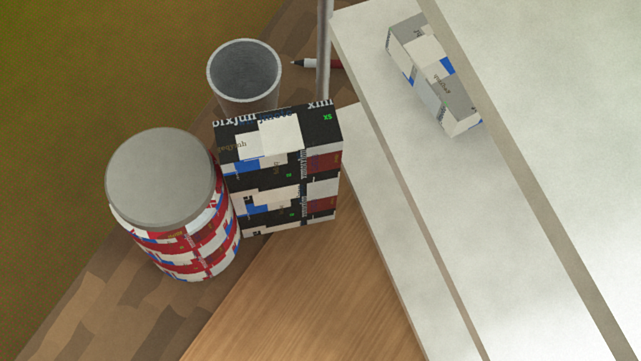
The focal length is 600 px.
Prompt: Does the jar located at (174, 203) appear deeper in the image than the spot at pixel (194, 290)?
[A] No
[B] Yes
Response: A

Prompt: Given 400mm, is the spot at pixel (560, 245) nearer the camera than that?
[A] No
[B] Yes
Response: B

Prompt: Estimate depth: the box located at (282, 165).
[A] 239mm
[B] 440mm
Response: B

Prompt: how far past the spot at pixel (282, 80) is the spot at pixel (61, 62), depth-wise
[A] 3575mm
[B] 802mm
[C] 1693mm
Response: B

